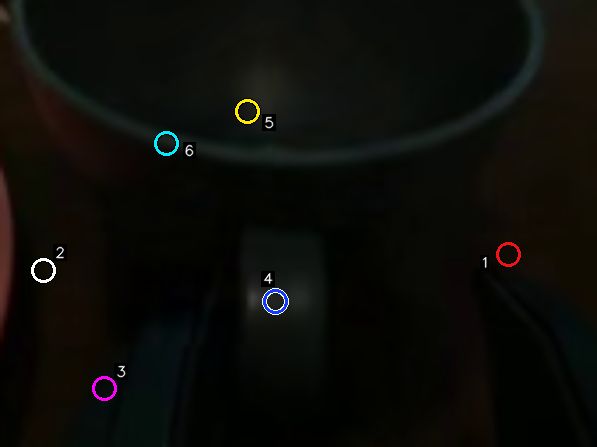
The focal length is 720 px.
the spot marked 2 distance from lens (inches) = 6.8
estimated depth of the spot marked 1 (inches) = 7.3
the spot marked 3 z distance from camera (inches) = 3.1
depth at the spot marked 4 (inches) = 3.6
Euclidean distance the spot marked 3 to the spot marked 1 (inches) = 5.2
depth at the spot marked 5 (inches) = 6.9
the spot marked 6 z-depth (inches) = 3.9
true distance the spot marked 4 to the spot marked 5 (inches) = 3.6
